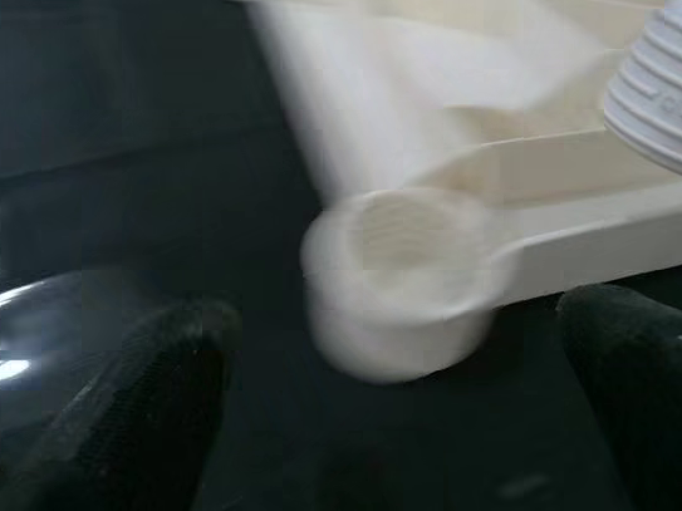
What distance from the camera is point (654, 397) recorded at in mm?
70

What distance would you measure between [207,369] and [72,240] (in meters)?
0.163

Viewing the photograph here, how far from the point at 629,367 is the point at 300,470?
0.108m

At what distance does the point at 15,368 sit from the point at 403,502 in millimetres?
136

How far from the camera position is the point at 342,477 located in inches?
6.16

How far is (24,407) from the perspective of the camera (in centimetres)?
17.1

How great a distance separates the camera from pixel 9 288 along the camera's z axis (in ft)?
0.661

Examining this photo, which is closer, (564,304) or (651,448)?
(651,448)

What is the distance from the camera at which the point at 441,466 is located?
0.160m

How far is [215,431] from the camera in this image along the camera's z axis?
0.085 metres

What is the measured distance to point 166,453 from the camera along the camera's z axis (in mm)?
71

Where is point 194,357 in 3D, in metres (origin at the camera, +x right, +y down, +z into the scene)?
(-0.023, 0.016, 0.081)

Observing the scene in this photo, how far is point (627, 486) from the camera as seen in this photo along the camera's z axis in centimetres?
7.6

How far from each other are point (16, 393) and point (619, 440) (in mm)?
179

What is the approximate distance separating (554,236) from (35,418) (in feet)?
0.583

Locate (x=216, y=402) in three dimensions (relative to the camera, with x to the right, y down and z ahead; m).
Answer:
(-0.021, 0.024, 0.086)

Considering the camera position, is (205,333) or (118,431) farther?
(205,333)

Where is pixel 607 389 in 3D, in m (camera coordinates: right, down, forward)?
(0.043, 0.022, 0.081)

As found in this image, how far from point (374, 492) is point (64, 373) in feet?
0.365

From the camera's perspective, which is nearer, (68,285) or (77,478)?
(77,478)

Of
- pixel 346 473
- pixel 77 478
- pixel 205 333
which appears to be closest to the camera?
pixel 77 478

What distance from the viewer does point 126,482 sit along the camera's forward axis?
63 millimetres

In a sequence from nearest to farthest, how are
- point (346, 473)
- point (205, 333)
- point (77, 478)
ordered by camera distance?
point (77, 478) → point (205, 333) → point (346, 473)
